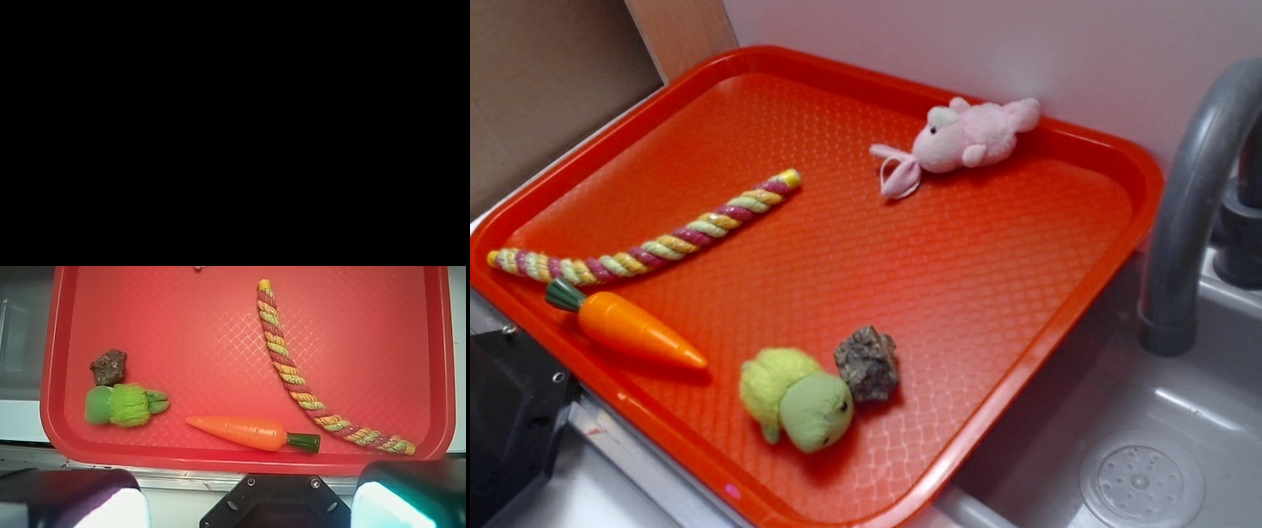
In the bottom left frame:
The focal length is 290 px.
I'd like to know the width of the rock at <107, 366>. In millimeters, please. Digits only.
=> 33
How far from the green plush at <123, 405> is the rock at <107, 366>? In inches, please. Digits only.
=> 1.7
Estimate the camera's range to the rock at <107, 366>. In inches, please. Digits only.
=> 10.8
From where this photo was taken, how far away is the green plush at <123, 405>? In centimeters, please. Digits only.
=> 26.3
